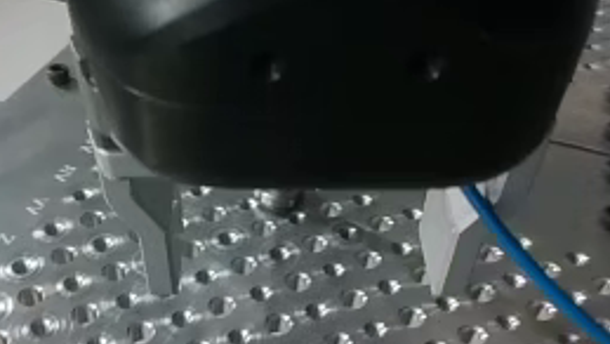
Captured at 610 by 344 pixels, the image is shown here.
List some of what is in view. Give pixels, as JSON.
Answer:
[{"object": "cable", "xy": [592, 331]}]

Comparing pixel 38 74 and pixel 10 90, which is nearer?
pixel 38 74

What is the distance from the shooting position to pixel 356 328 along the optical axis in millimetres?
233

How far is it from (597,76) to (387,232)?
16.2 centimetres

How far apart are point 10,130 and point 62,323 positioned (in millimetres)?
108

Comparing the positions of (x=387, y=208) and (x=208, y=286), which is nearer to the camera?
(x=208, y=286)

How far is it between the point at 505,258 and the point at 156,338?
128 millimetres

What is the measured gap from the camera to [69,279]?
9.29 inches

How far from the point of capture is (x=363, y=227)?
0.269 metres

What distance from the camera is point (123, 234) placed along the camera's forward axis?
254 mm

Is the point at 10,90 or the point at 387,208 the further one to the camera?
the point at 10,90

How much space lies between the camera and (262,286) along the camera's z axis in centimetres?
24.2

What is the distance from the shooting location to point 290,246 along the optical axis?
258 mm

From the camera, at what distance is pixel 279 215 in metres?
0.271

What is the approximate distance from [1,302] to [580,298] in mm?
197

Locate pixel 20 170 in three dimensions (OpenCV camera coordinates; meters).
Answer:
(-0.112, -0.001, 0.276)

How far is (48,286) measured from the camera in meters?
0.233

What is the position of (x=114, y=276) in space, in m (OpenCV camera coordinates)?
(-0.066, 0.036, 0.242)
